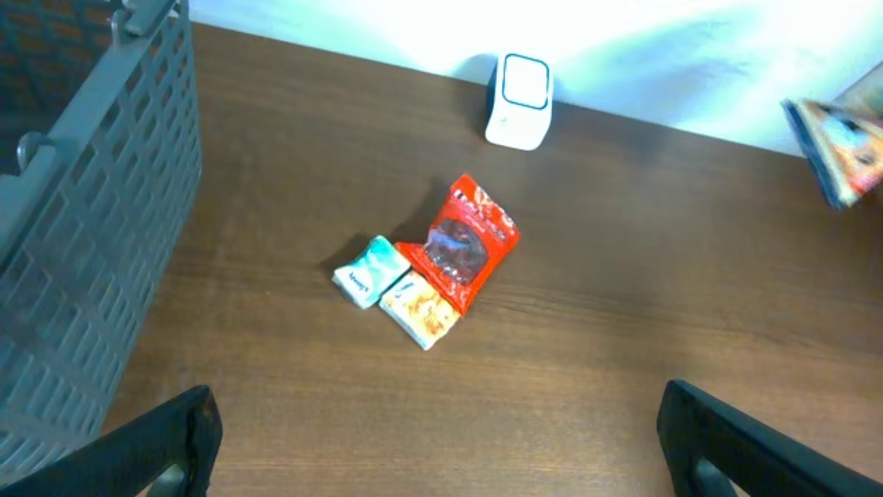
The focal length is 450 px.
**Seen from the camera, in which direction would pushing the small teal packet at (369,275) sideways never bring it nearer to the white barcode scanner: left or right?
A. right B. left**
B

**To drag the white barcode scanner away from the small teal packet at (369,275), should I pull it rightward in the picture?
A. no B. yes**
B

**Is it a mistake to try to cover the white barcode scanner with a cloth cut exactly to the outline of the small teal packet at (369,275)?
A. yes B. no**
A

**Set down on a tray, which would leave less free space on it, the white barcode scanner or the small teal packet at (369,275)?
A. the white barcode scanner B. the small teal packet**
A

